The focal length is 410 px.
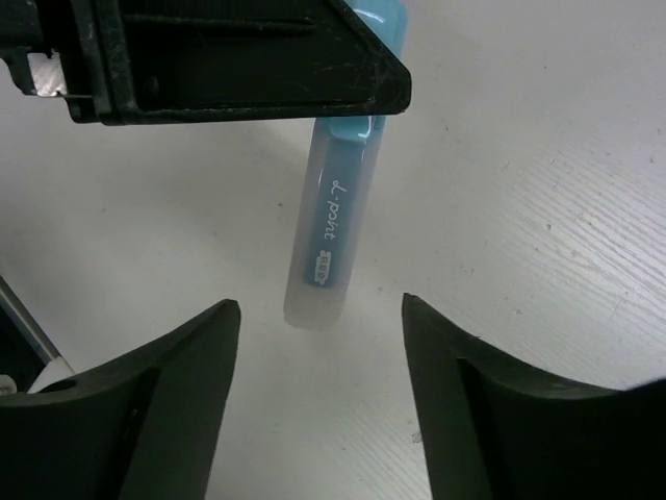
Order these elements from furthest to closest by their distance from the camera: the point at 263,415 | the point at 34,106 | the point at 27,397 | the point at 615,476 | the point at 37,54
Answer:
the point at 34,106 → the point at 263,415 → the point at 37,54 → the point at 27,397 → the point at 615,476

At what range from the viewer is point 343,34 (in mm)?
115

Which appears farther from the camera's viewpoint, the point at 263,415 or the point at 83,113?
the point at 263,415

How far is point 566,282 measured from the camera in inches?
9.14

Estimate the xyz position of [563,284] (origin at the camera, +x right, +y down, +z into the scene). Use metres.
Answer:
(0.130, 0.018, 0.232)

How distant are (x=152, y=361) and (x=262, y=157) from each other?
0.771ft

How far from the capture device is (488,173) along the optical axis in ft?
0.826

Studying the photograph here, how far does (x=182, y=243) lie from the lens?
0.317 meters

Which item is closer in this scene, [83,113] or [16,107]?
[83,113]

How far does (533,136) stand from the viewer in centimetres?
24.6

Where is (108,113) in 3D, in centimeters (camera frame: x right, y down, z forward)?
(-5.5, -3.4, 9.9)

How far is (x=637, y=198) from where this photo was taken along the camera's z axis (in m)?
0.225

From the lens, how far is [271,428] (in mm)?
278

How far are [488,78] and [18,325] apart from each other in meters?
0.425

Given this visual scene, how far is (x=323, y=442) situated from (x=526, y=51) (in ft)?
0.912

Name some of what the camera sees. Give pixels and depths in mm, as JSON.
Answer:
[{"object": "worktop", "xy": [541, 208], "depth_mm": 240}]

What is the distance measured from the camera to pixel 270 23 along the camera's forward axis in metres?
0.109

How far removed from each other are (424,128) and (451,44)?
5.9 cm
